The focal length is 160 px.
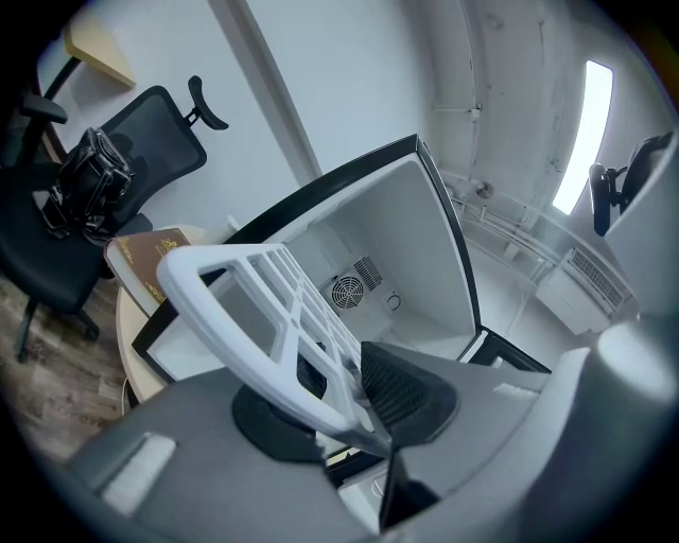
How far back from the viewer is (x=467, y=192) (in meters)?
1.558

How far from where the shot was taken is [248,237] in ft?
0.415

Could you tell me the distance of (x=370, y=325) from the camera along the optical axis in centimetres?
42.0

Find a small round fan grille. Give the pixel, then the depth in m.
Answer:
[346,291], 0.376 m

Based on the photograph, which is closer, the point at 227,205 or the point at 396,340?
the point at 396,340

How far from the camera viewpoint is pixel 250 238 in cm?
12.7

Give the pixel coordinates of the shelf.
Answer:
(256, 362)

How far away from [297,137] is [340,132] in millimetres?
285

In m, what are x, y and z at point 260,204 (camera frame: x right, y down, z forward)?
(-0.540, -0.428, 0.956)

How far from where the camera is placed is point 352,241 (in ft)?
1.193

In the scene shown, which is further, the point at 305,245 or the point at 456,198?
the point at 456,198

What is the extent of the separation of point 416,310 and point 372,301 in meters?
0.131

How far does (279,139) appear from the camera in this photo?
2.588ft

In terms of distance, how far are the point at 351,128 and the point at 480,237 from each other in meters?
2.113

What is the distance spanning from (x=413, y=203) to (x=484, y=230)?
2.327m

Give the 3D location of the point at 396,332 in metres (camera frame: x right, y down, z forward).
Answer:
(0.147, 0.173, 0.402)

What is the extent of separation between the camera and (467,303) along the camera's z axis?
240mm

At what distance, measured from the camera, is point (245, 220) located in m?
0.953

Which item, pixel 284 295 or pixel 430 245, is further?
pixel 430 245
